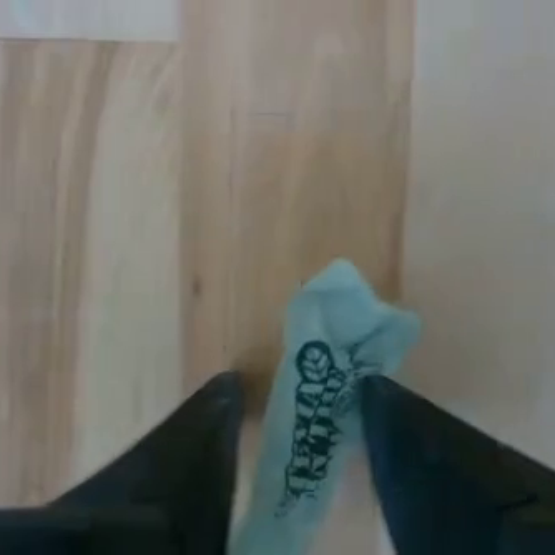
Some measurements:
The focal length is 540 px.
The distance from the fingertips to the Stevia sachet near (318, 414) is 1.4 cm.
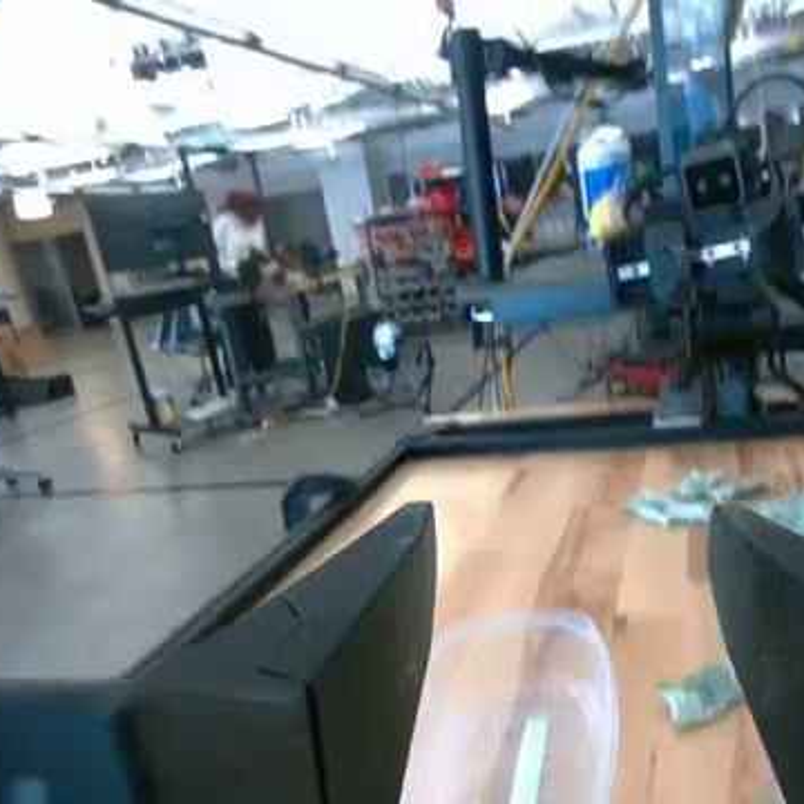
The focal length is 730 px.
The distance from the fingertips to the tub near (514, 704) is 24.6 cm.
